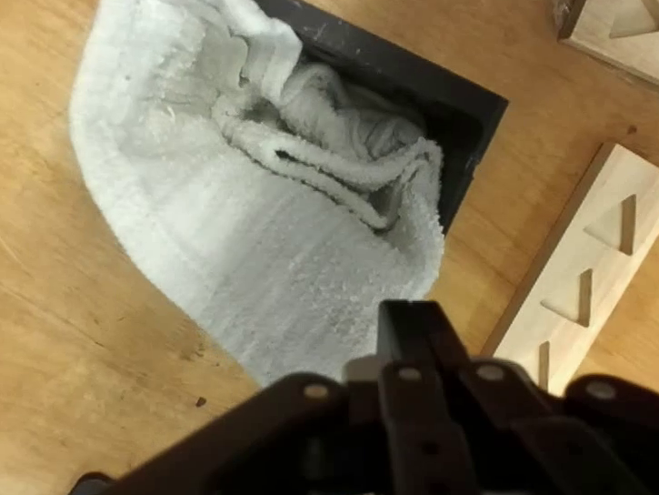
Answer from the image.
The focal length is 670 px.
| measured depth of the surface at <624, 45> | 367 mm. |
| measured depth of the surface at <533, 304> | 394 mm. |
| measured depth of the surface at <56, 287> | 358 mm. |
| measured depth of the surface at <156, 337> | 373 mm. |
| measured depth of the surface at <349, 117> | 276 mm. |
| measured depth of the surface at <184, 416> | 386 mm. |
